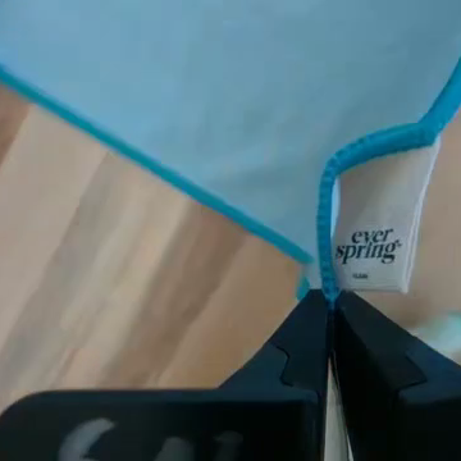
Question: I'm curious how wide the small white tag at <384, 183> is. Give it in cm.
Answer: 2.1 cm

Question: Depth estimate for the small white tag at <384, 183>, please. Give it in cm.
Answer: 10.8 cm

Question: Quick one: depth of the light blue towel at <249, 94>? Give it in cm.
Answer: 21.5 cm

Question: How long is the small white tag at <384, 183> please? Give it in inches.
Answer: 1.4 in

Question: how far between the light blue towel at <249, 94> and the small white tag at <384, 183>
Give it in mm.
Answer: 130 mm

